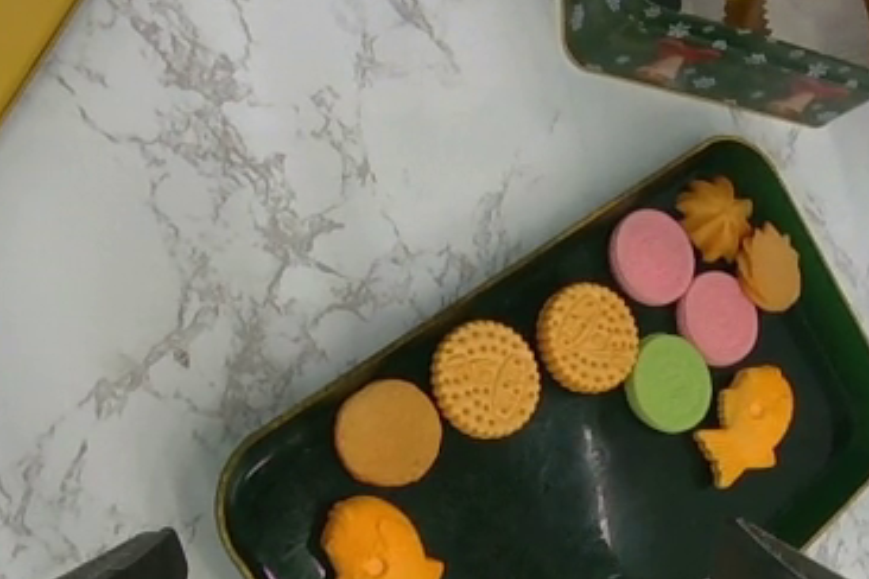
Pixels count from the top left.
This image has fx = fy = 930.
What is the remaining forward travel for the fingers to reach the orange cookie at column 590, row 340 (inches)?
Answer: 8.0
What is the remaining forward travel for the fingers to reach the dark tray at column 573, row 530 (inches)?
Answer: 5.5
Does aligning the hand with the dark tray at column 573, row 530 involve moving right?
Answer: yes
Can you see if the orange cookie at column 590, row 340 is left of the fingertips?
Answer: no
